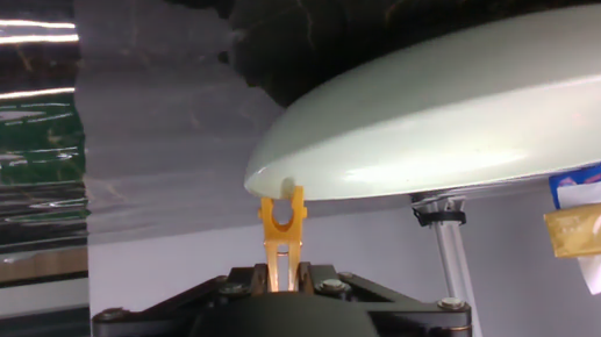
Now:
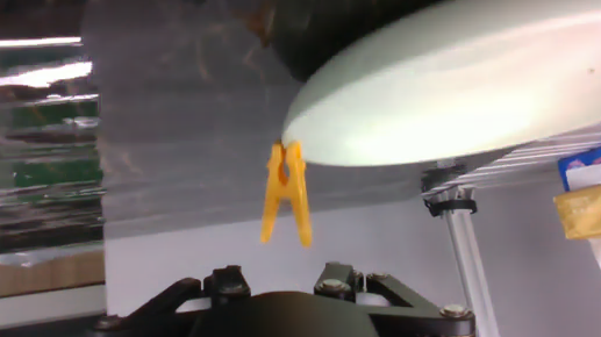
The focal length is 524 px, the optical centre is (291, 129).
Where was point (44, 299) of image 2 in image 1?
[27, 291]
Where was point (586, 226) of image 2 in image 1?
[575, 245]
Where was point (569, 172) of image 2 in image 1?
[560, 189]
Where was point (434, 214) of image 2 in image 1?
[422, 224]
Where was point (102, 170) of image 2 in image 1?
[87, 198]
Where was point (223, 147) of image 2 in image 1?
[213, 175]
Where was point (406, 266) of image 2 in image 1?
[393, 272]
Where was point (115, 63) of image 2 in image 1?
[104, 120]
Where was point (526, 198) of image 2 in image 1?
[513, 205]
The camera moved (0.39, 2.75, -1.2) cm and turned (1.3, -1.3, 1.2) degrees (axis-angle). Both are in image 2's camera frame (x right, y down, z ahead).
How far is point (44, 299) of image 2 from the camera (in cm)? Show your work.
Match in image 1: (27, 291)
Lens distortion: small
With the camera's turn undone = (27, 291) rotated by (-1.3, 1.3, -1.2) degrees = (43, 308)
Disparity in y = 308 - 299 = 9 px, too small to triangulate
Estimated depth ≈ 175.7 cm
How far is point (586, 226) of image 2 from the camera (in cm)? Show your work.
Match in image 1: (575, 245)
Lens distortion: small
With the camera's turn undone = (575, 245) rotated by (-1.3, 1.3, -1.2) degrees = (595, 253)
Disparity in y = 253 - 226 = 27 px
Pixels from centre = 253 - 129 = 124 px
Depth = (focal length × move down - pixels from centre × move ahead) / disparity = (524 × 2.75 - 124 × (-1.2)) / 27 = (1441 - (-148.8)) / 27 = 1589.8 / 27 = 58.9 cm
